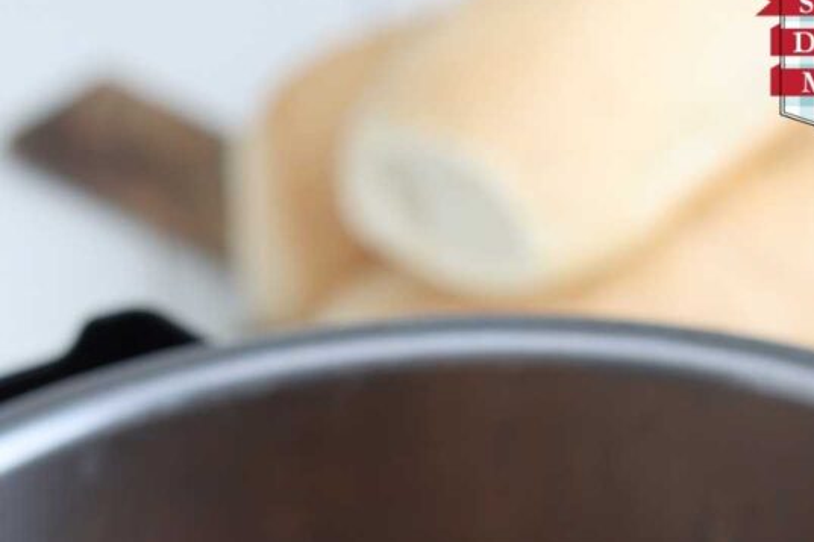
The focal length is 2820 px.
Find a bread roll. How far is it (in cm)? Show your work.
Pixel: (296, 185)
Endpoints: (266, 321), (332, 49)
Size in pixels = sqrt((332 - 266)^2 + (321 - 49)^2) = 280 px
Actual size ≈ 7.5 cm
Depth = focal length * actual size / size in pixels = 2820 * 7.5 / 280 = 75.5 cm
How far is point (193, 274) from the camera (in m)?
0.862
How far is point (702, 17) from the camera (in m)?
0.688
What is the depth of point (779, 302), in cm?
68.1
